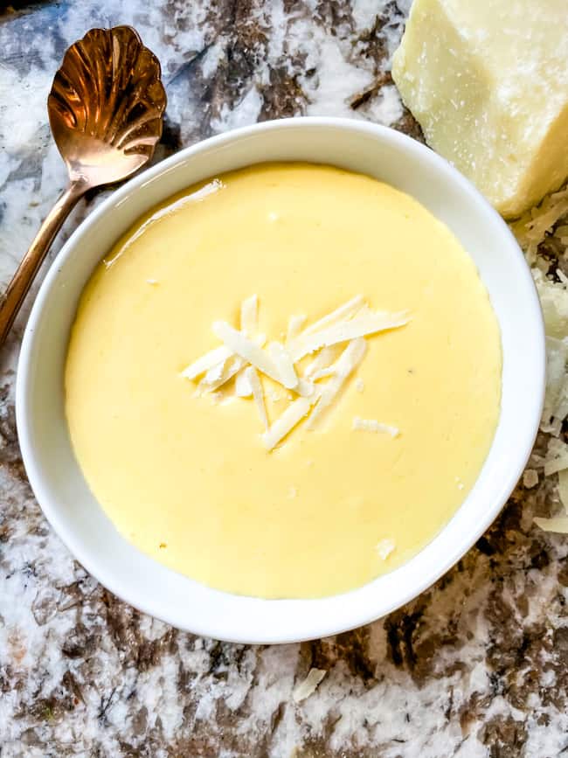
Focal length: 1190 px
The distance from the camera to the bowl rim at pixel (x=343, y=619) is 30 cm.
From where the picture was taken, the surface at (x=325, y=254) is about 31 cm away.
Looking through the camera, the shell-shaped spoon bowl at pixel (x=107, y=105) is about 34 cm away.
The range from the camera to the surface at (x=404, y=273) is 31 cm.
